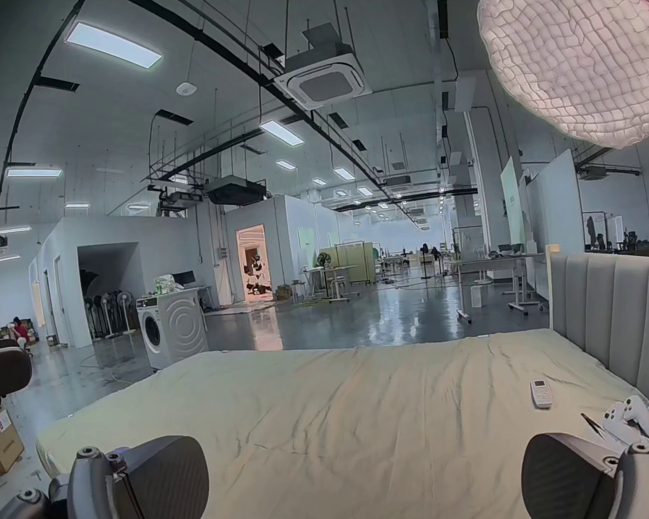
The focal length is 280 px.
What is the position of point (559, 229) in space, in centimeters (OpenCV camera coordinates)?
(258.8, -45.1, 239.6)

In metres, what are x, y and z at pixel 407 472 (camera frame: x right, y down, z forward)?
(0.148, 0.402, 0.408)

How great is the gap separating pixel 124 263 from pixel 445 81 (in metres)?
8.89

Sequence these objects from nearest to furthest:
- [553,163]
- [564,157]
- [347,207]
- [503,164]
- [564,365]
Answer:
[564,365]
[564,157]
[553,163]
[503,164]
[347,207]

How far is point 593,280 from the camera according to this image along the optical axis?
0.60m

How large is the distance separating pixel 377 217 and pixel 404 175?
1.55 meters

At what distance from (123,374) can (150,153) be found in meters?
6.02

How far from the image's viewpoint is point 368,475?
423mm

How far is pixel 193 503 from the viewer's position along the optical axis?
0.06 meters

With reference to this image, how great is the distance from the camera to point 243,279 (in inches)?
314.46

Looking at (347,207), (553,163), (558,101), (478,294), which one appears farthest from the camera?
(347,207)

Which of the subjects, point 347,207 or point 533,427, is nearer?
point 533,427

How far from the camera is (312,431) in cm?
61.4

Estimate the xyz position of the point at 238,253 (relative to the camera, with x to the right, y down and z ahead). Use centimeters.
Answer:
(-253.7, -21.3, 806.9)

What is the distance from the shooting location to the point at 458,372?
79.5cm

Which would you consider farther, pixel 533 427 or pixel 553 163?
pixel 553 163

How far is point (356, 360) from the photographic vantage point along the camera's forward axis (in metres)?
1.09

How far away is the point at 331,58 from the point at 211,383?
3418 mm

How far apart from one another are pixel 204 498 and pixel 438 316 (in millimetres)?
3777

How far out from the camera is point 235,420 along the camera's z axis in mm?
725

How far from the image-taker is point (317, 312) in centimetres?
526.5

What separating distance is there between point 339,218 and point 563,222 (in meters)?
6.04

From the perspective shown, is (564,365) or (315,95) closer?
(564,365)
